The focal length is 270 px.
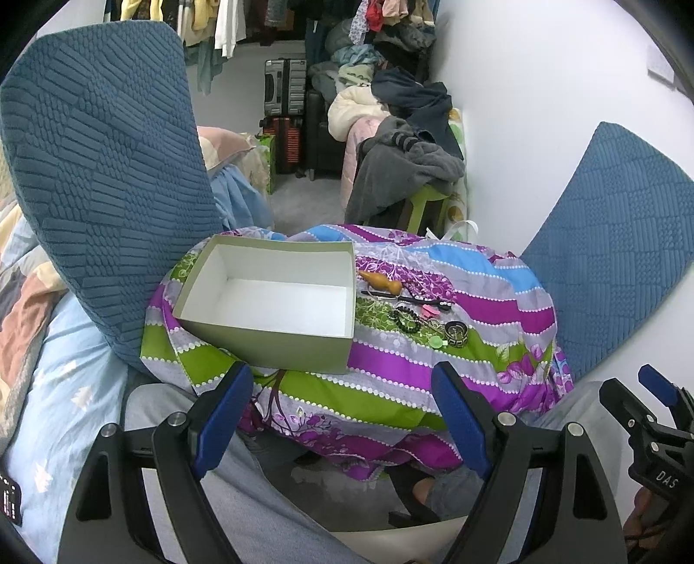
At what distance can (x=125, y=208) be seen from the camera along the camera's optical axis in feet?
0.789

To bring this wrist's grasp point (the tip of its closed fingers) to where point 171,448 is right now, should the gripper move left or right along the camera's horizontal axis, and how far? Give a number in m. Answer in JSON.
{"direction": "left", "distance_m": 0.050}

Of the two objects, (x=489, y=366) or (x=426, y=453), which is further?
(x=426, y=453)

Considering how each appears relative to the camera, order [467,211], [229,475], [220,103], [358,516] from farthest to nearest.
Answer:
[220,103] > [467,211] > [358,516] > [229,475]

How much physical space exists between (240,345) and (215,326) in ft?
0.152

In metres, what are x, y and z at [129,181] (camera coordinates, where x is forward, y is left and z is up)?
(0.240, 0.272, 0.141)

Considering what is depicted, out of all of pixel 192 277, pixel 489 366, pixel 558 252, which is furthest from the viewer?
pixel 558 252

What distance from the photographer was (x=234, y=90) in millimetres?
1645

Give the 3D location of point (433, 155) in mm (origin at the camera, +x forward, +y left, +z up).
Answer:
(785, -311, 458)

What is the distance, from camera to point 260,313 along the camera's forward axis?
1.491ft

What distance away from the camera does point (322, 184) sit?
1.707m

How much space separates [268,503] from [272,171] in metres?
1.644

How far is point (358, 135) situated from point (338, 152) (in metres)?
0.482

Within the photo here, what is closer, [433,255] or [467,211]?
[433,255]

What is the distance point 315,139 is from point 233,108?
3.405 ft

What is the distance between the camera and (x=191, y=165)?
1.235ft

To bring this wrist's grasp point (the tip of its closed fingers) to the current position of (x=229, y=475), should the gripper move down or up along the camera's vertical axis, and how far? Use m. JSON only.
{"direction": "down", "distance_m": 0.155}

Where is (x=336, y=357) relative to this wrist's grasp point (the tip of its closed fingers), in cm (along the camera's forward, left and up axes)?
(21.7, 0.7, -5.3)

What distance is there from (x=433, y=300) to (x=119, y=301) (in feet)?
1.688

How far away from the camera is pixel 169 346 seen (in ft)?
0.924

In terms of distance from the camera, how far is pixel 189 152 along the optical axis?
14.27 inches

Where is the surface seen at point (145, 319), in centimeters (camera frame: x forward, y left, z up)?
(28.9, 26.6, -3.8)

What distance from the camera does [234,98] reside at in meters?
1.700

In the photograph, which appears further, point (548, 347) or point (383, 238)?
point (383, 238)

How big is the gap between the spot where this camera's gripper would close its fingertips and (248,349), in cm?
24.7

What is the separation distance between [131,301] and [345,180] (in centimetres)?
124.1

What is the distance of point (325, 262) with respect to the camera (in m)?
0.454
